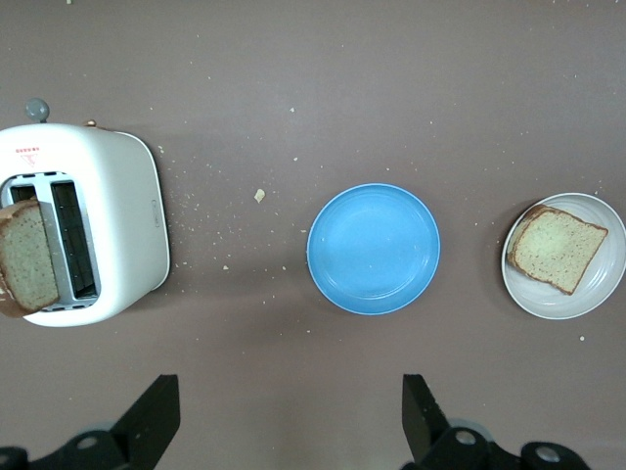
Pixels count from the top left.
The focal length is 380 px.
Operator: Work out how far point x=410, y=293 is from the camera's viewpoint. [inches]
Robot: approx. 23.2 inches
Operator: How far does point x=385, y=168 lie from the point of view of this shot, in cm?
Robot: approx. 56.9 centimeters
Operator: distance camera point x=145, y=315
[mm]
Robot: approx. 589 millimeters
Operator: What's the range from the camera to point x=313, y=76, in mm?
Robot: approx. 542 millimeters
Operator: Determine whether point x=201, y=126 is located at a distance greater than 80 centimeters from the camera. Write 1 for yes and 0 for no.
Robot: 0
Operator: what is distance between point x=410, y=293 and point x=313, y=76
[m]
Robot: approx. 0.353 meters
